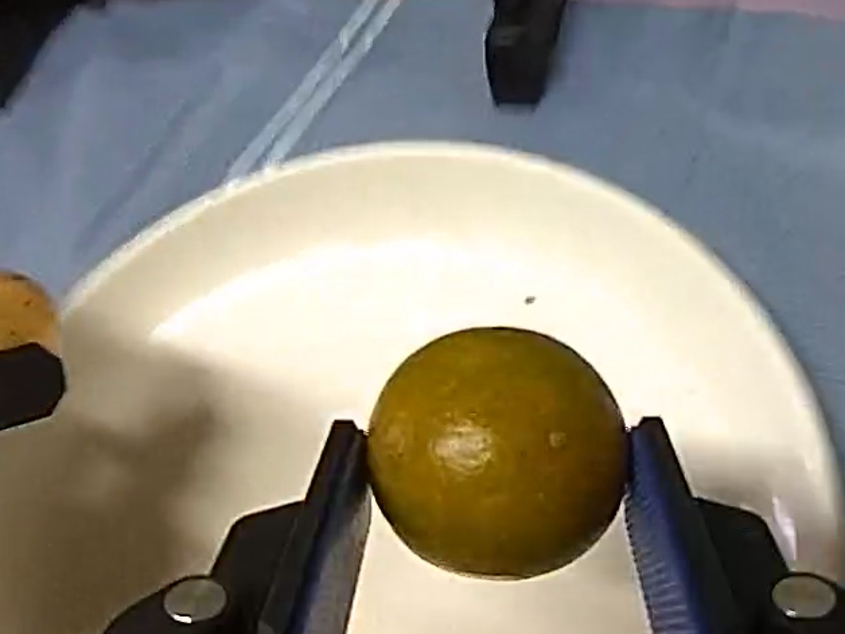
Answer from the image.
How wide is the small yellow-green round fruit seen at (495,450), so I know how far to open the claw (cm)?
3.6 centimeters
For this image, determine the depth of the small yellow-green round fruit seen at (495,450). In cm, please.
10.4 centimeters
